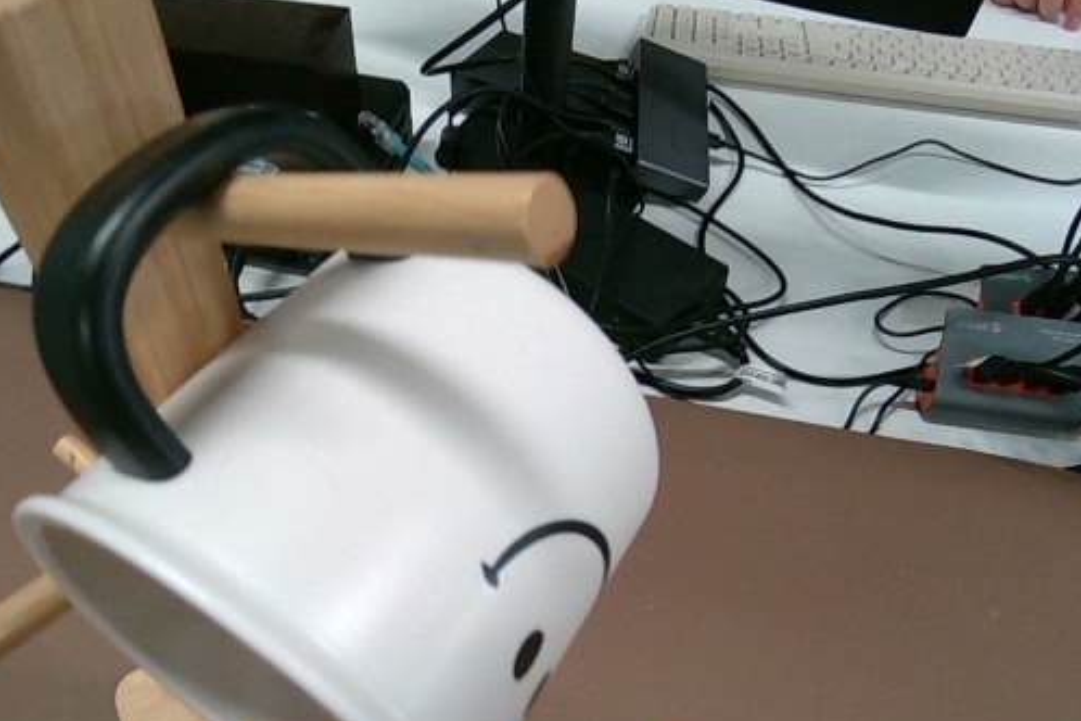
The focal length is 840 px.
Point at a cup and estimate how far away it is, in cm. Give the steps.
Pixel: (359, 537)
Opposite edges: (37, 323), (581, 622)
Size in pixels = √((581 - 37)² + (622 - 323)²) = 621 px
True size ≈ 9.6 cm
Depth = focal length · true size / size in pixels = 840 · 9.6 / 621 = 13.0 cm
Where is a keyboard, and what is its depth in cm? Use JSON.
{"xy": [1014, 81], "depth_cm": 74.0}
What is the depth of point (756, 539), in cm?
46.6
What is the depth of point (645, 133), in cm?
64.1
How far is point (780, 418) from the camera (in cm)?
51.9
